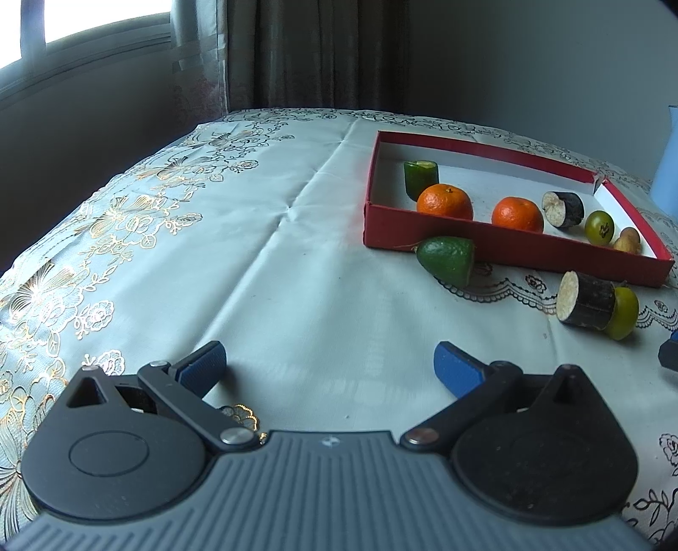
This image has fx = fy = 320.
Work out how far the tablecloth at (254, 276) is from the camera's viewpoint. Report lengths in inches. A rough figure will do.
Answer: around 8 inches
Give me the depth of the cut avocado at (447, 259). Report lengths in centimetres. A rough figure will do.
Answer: around 18 centimetres
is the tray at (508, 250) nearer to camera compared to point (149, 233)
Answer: yes
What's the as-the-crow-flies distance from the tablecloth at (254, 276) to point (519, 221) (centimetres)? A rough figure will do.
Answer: around 19 centimetres
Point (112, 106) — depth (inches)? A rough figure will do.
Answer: around 21 inches
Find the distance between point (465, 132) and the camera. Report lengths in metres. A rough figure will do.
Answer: around 0.47 metres
